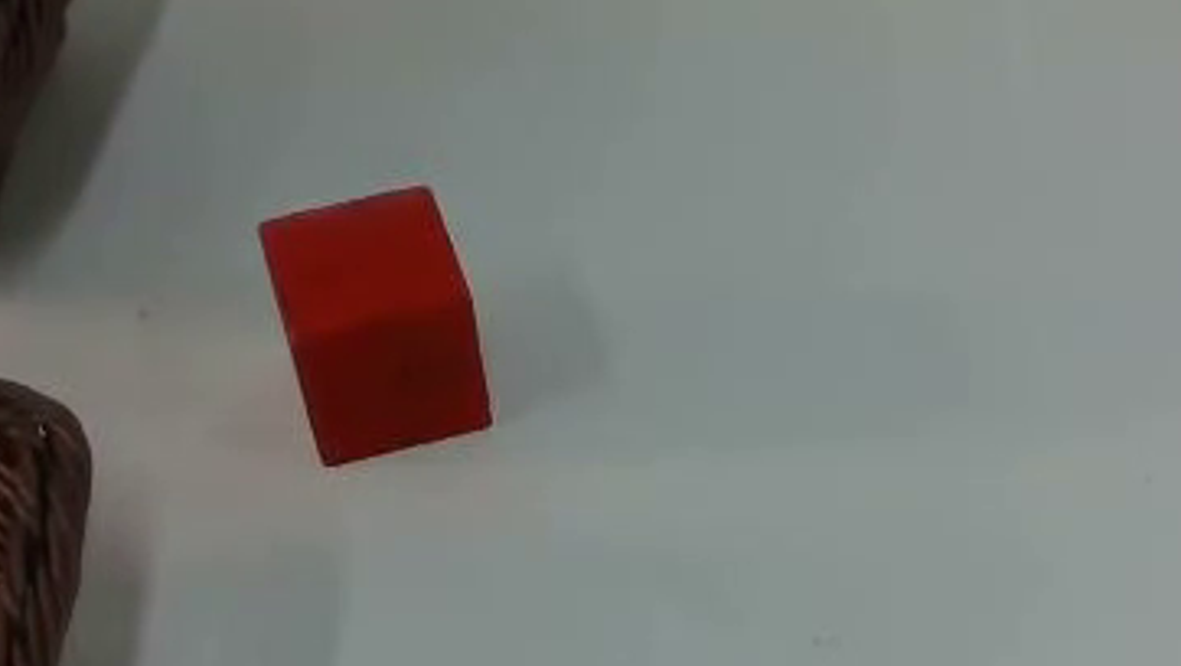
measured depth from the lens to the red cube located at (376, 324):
51.4 cm
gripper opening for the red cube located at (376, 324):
4.9 cm
